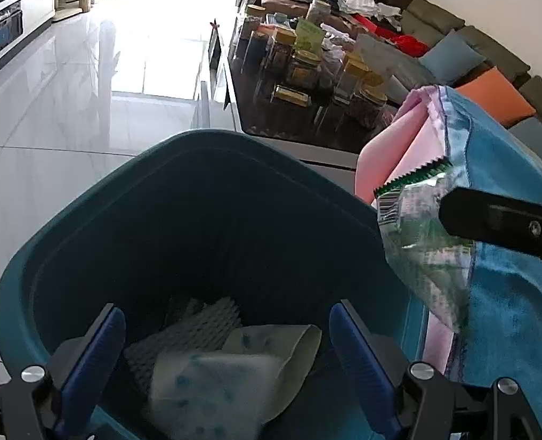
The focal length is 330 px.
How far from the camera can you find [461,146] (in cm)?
22.3

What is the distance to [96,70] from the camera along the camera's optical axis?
144.9 cm

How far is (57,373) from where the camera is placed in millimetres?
61

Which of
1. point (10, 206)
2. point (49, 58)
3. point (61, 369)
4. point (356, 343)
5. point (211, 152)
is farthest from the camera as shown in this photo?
point (49, 58)

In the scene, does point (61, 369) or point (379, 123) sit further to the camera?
point (379, 123)

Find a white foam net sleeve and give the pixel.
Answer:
[191, 334]

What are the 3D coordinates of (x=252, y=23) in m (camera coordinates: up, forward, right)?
(0.744, 1.079, -0.049)

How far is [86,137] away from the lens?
109.7 cm

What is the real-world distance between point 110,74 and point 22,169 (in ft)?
2.697

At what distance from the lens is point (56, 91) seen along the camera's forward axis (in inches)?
48.54

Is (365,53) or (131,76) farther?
(131,76)

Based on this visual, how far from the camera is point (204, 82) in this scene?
164.4 centimetres

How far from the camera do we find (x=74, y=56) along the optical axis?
4.895 ft

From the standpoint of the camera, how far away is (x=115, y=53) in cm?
163.0

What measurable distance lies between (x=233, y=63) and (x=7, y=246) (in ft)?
3.020

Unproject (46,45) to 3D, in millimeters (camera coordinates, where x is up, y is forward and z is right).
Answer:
(1144, 1504, -1397)

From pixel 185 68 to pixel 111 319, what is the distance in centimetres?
190.3

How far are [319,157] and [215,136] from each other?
0.559 metres

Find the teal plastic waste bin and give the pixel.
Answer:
(74, 261)
